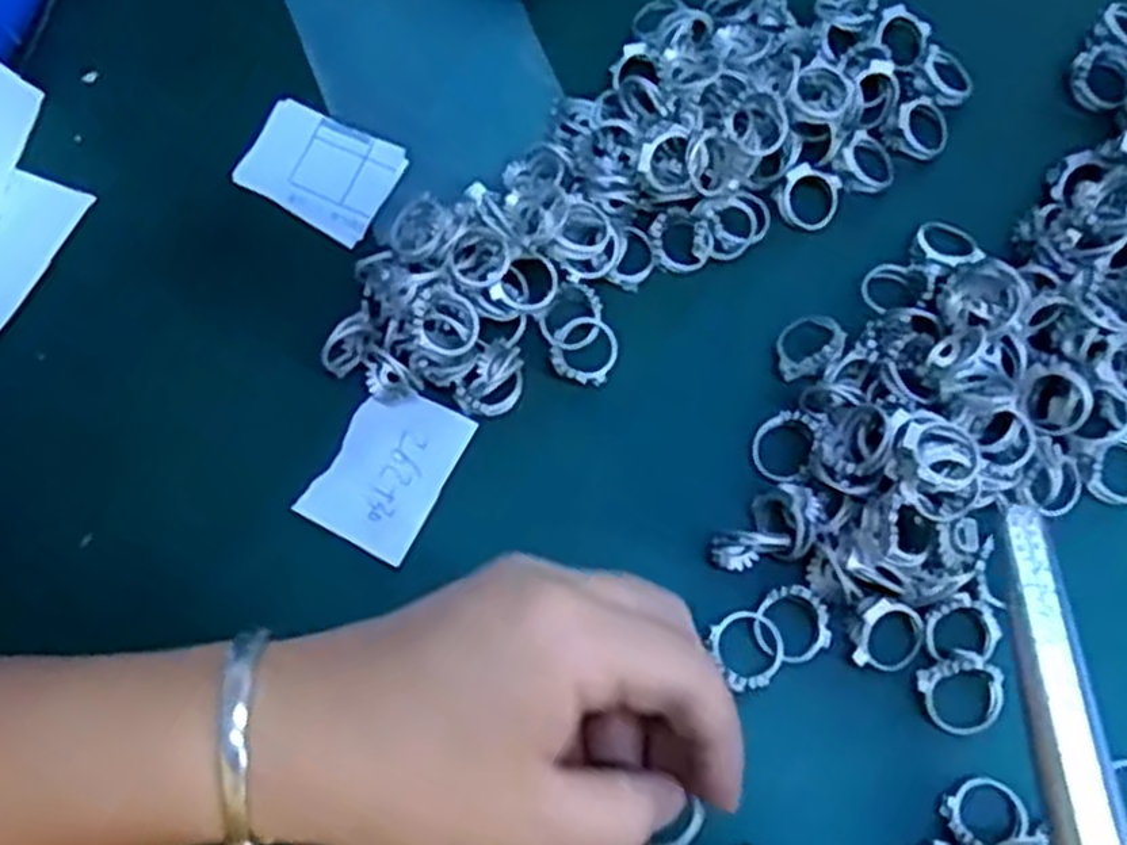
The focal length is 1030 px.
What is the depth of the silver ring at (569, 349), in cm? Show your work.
Edges: (583, 316), (583, 385)
Physical size ≈ 2.3 cm
Size in the image = 385 − 316 = 69 px
Depth = focal length × physical size ÷ size in the image = 1030 × 2.3 ÷ 69 = 34.3 cm
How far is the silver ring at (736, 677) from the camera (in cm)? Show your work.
Edges: (729, 614), (768, 685)
Physical size ≈ 2.4 cm
Size in the image = √((768 − 729)² + (685 − 614)²) = 81 px
Depth = focal length × physical size ÷ size in the image = 1030 × 2.4 ÷ 81 = 30.5 cm
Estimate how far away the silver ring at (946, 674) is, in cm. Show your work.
Edges: (916, 690), (1004, 690)
Physical size ≈ 2.6 cm
Size in the image = 1004 − 916 = 88 px
Depth = focal length × physical size ÷ size in the image = 1030 × 2.6 ÷ 88 = 30.4 cm
